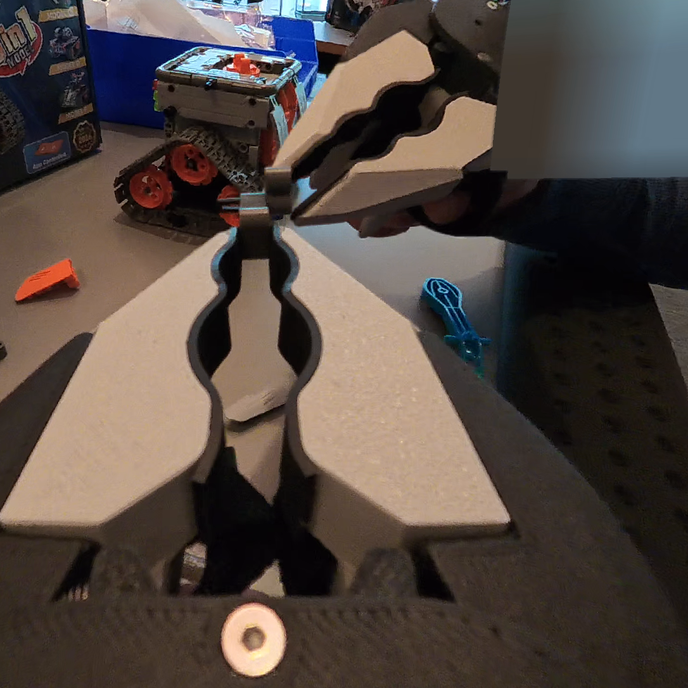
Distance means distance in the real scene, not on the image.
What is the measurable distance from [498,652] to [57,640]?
0.138 ft

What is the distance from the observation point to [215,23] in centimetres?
49.0

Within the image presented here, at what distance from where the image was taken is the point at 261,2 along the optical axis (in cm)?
139.2

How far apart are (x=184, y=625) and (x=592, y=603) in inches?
1.74

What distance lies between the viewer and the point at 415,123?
222mm

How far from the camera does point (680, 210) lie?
0.334m

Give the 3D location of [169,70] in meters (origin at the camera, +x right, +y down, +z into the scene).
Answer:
(-0.132, -0.205, 0.341)

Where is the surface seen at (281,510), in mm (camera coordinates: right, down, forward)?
(-32, 72, 234)

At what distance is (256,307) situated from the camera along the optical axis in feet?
1.108

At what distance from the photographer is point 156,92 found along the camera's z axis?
34.8cm

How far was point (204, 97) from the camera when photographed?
346 mm

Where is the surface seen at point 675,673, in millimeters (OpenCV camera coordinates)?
(31, 31, 61)

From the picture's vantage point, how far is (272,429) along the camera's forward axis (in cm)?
26.7

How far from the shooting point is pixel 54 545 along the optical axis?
5.9cm
